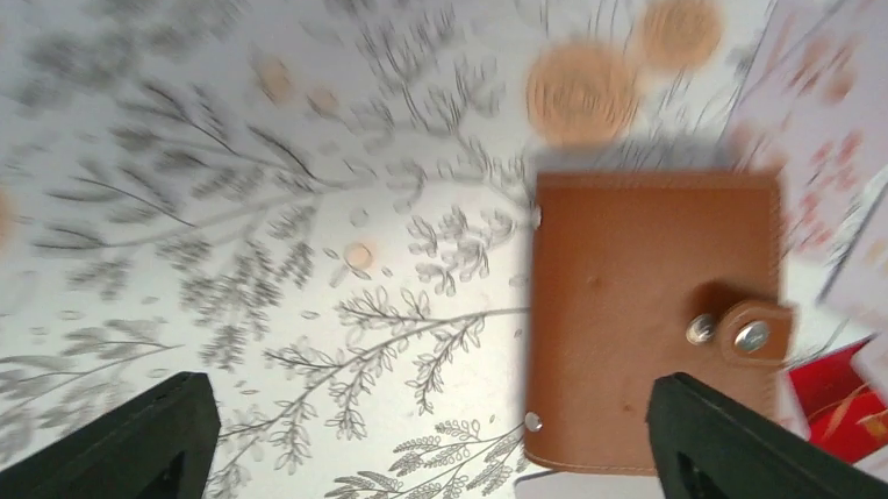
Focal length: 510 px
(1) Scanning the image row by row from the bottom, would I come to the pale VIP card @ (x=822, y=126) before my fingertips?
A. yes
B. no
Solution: B
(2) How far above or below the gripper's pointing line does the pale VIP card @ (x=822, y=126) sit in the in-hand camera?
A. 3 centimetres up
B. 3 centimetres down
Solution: A
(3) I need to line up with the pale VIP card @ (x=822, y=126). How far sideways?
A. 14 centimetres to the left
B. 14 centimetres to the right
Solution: B
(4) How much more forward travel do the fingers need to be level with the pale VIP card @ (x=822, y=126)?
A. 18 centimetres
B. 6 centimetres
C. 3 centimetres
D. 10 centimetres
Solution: D
